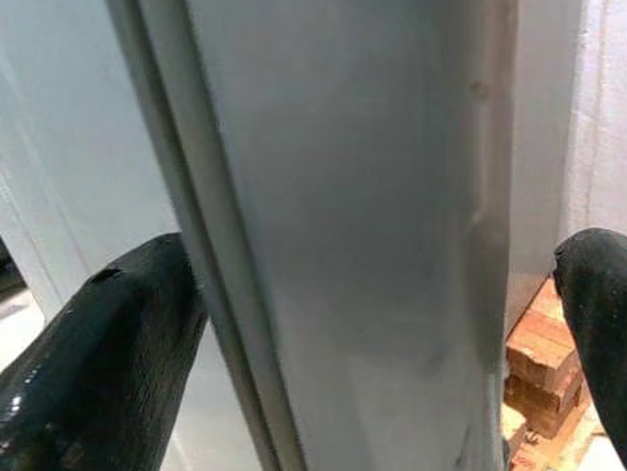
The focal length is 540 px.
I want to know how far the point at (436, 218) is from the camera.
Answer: approximately 7.6 centimetres
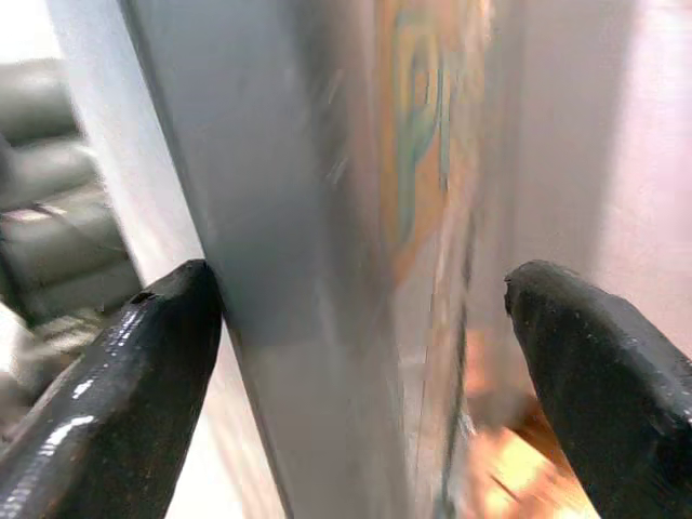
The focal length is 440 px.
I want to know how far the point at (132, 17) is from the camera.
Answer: approximately 6.9 centimetres
